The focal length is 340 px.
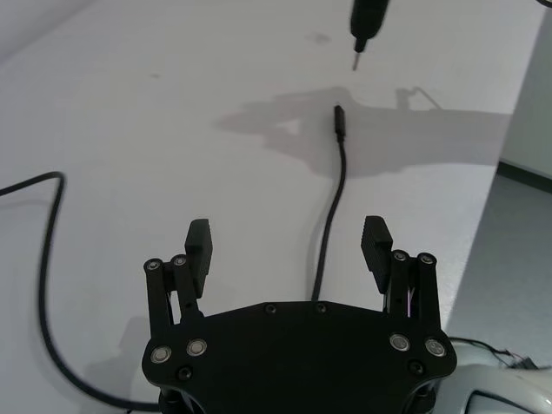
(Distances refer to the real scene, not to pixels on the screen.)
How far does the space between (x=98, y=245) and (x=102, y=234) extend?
0.036ft

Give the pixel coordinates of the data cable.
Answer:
(340, 126)

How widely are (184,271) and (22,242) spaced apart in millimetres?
282

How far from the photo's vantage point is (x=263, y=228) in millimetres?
322

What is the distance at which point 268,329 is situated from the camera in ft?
0.368

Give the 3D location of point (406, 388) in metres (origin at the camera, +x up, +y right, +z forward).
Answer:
(-0.051, 0.036, 0.095)

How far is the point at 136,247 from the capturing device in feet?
1.067

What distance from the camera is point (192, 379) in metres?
0.098

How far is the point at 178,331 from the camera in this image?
11.2cm

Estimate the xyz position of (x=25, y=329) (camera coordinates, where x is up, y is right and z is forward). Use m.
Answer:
(-0.103, -0.210, 0.283)

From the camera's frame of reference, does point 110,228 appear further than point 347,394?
Yes

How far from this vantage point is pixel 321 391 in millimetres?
95

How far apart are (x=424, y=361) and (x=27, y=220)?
391 mm

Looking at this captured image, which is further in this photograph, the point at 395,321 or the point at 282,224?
the point at 282,224

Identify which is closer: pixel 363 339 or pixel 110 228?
pixel 363 339

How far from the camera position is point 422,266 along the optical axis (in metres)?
0.148

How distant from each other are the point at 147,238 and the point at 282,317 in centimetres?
24.7

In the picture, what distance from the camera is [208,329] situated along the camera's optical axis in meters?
0.112
